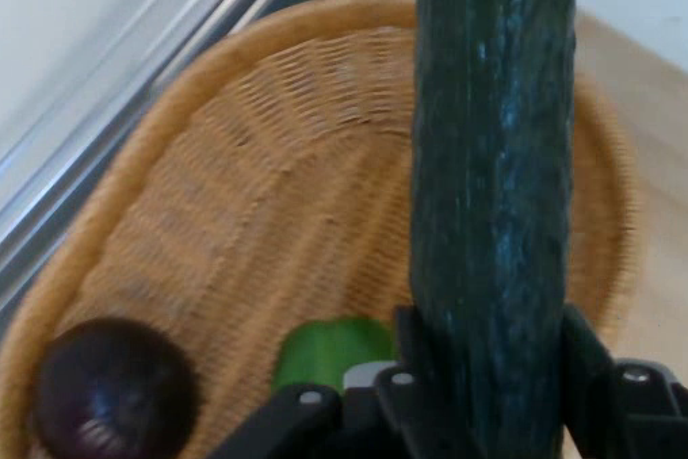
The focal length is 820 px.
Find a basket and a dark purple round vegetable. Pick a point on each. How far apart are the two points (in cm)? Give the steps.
Basket: at (229, 213), depth ≈ 49.0 cm
Dark purple round vegetable: at (113, 398), depth ≈ 38.4 cm
Gap across the image ≈ 9.5 cm
Depth gap = 49.0 - 38.4 = 10.6 cm
Distance = sqrt(gap across the image^2 + depth gap^2) = sqrt(9.5^2 + 10.6^2) = 14.2 cm
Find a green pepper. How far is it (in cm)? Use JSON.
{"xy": [329, 354], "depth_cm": 38.2}
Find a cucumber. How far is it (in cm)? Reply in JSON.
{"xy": [495, 157], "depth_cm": 15.7}
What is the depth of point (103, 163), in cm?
57.0
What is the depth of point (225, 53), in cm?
46.6
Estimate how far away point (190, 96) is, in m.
0.46
